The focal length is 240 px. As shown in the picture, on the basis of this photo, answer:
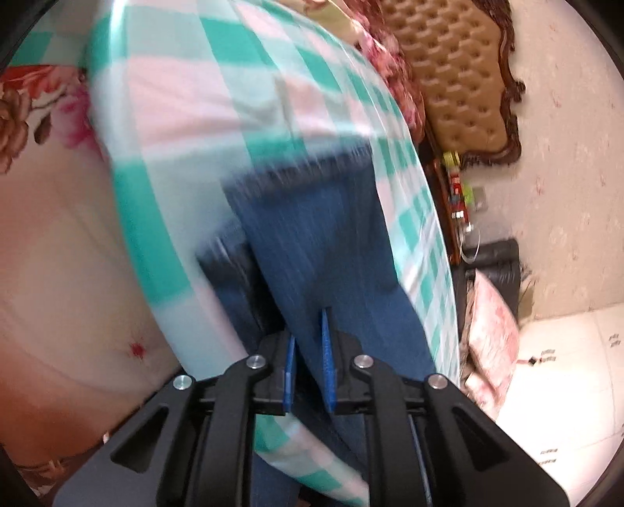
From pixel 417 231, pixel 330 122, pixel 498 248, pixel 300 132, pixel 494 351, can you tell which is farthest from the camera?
pixel 498 248

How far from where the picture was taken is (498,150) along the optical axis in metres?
0.98

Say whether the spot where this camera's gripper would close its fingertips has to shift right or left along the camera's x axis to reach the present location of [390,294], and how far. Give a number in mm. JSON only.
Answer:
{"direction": "right", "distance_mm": 71}

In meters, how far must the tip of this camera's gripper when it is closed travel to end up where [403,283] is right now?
0.18

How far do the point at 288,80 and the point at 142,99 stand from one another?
116mm

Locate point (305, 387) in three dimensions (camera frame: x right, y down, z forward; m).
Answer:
(-0.003, 0.072, 0.120)

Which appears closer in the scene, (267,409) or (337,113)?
(267,409)

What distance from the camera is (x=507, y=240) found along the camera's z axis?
1.19 m

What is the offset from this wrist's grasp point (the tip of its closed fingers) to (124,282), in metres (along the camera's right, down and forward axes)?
(-0.149, -0.015, 0.019)

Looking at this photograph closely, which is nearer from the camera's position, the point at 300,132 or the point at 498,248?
the point at 300,132

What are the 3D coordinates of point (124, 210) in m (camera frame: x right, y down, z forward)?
(-0.067, -0.017, 0.066)

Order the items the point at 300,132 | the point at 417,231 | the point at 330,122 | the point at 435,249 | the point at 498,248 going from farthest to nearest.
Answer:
the point at 498,248 > the point at 435,249 > the point at 417,231 > the point at 330,122 > the point at 300,132

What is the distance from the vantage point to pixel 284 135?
0.13 meters

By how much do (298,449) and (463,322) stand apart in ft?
3.56

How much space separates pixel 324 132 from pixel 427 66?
4.684 ft

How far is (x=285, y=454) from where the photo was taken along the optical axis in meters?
0.11

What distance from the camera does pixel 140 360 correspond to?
0.505 feet

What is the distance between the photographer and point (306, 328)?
0.355 feet

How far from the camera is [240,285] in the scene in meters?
0.09

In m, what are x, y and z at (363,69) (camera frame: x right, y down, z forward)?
(0.091, -0.331, 0.323)

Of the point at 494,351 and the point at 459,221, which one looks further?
the point at 459,221

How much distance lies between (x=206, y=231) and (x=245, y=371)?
0.06 meters

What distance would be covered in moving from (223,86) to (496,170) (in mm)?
1625

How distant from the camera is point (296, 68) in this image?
6.09 inches

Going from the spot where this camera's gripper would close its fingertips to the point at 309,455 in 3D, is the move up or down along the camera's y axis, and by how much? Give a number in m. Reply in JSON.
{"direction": "down", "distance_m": 0.099}

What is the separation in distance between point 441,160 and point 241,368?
1377 millimetres

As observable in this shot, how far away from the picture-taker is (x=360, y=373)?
7.2cm
